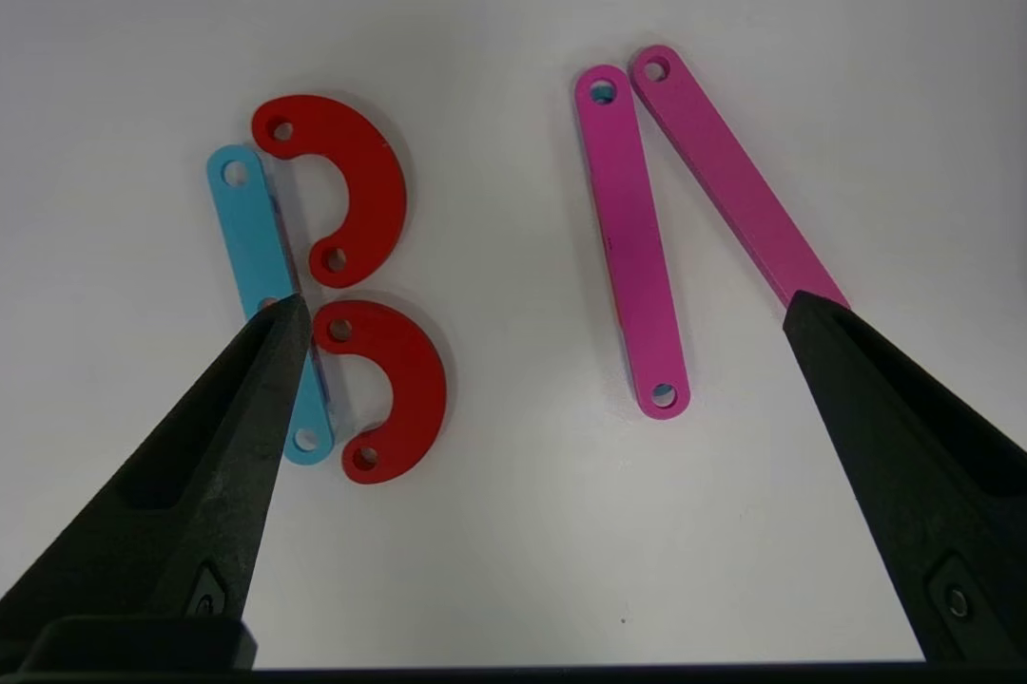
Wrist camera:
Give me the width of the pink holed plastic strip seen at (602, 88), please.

2.1cm or so.

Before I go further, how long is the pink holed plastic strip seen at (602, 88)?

It's about 13.2cm long.

